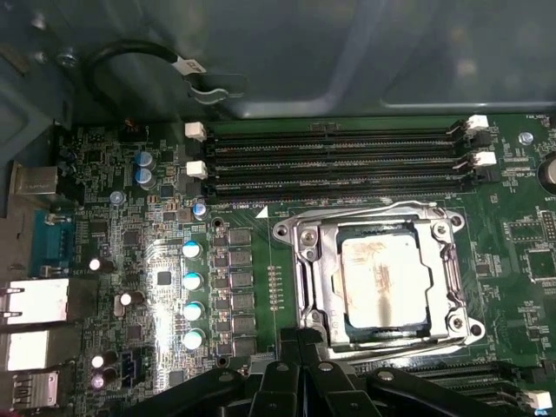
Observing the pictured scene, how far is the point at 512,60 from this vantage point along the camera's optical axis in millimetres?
155

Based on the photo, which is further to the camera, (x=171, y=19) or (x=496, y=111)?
(x=496, y=111)

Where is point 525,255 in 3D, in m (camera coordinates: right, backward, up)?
(0.134, -0.183, -0.023)

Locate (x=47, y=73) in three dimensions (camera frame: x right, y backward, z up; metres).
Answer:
(-0.084, -0.126, 0.051)

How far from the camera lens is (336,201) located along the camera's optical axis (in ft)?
0.593

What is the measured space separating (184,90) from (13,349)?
0.419ft

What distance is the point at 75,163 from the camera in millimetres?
176

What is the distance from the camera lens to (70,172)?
0.172m

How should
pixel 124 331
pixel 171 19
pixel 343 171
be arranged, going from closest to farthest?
1. pixel 171 19
2. pixel 124 331
3. pixel 343 171

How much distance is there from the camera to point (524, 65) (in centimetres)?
16.1

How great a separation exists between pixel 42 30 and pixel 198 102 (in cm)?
6.9

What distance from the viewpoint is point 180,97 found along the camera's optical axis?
0.166 meters

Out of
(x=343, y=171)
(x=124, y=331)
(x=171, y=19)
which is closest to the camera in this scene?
(x=171, y=19)

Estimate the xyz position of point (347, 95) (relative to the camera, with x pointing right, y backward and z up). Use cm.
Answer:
(3.7, -17.6, 6.0)

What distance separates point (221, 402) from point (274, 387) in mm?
16

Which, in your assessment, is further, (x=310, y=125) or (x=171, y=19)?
(x=310, y=125)

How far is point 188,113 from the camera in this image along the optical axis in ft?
0.589

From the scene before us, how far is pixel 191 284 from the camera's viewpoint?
159 mm

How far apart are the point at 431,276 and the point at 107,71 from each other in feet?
0.570

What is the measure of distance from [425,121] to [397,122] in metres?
0.016

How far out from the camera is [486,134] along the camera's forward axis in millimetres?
178

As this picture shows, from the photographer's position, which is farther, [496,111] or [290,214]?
[496,111]

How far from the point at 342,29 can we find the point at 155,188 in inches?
4.48
